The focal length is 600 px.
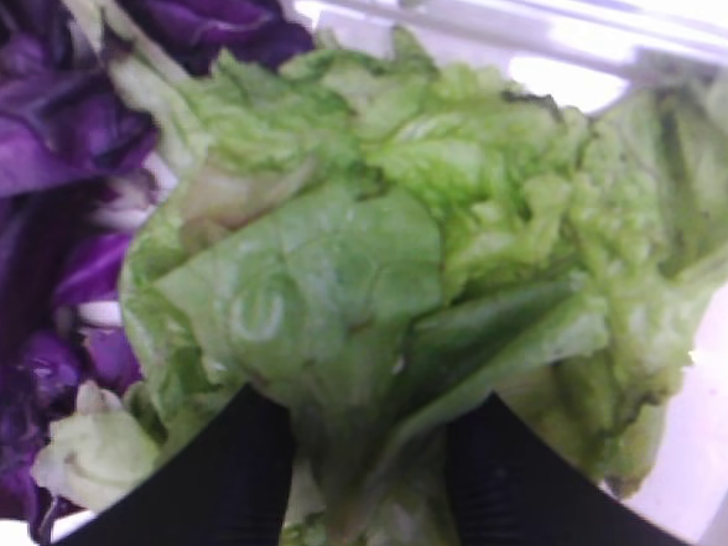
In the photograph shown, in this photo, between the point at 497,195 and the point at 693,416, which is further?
the point at 693,416

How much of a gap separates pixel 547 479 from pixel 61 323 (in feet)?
0.330

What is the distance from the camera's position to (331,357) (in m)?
0.086

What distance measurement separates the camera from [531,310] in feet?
0.305

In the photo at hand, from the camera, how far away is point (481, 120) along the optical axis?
94 mm

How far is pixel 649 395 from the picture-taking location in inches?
3.97

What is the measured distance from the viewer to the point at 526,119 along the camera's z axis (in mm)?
94

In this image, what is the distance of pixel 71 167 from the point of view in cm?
9.3

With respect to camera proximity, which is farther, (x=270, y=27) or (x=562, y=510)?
(x=270, y=27)

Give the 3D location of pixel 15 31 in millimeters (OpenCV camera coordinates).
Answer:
(-57, -39, 98)

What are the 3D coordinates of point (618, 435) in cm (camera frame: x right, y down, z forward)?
(4.3, 2.7, 10.3)

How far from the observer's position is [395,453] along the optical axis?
0.085 meters

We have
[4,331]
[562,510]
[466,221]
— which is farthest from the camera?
[4,331]

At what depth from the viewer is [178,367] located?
97mm

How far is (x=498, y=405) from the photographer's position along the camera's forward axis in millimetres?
90

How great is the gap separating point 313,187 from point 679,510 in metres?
0.111

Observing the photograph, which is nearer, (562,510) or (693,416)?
(562,510)

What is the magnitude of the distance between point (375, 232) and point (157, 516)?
0.044 metres

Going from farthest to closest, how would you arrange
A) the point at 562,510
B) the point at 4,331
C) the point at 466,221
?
the point at 4,331 → the point at 466,221 → the point at 562,510

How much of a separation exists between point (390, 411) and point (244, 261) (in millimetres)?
30

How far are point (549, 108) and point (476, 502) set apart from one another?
0.200 ft

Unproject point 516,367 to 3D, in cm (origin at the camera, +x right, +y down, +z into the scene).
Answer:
(2.3, 1.4, 9.1)
